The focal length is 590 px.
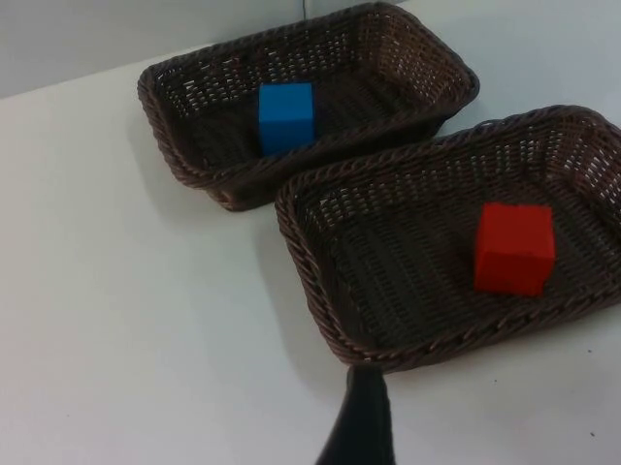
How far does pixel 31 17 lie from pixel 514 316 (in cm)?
57.8

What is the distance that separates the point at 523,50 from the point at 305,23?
0.857 ft

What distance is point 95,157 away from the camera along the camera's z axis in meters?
0.613

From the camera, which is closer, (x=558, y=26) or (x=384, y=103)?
(x=384, y=103)

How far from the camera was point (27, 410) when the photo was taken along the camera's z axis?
17.02 inches

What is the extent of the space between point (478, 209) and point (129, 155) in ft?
1.148

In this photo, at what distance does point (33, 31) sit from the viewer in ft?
2.139

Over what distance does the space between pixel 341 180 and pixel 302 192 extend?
3.6cm

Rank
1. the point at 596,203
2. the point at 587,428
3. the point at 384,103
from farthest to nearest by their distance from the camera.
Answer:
the point at 384,103
the point at 596,203
the point at 587,428

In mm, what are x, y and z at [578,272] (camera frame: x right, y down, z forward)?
(208, 23, 473)

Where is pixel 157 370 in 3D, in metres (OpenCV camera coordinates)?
(-0.118, 0.095, 0.448)

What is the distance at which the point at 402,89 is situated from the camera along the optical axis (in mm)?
629

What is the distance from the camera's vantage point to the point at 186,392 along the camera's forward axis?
435 millimetres

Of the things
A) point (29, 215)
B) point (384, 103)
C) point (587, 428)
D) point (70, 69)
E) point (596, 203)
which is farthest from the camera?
point (70, 69)

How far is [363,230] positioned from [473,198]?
4.08 inches

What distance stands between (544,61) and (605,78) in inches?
2.67

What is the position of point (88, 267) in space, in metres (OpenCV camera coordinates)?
(-0.195, 0.021, 0.516)

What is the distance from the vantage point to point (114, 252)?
52.6 centimetres

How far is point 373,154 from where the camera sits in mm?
502

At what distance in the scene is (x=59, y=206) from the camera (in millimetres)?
568

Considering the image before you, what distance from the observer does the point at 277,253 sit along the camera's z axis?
516 mm

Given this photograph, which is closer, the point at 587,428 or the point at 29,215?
the point at 587,428

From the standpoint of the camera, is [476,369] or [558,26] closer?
[476,369]
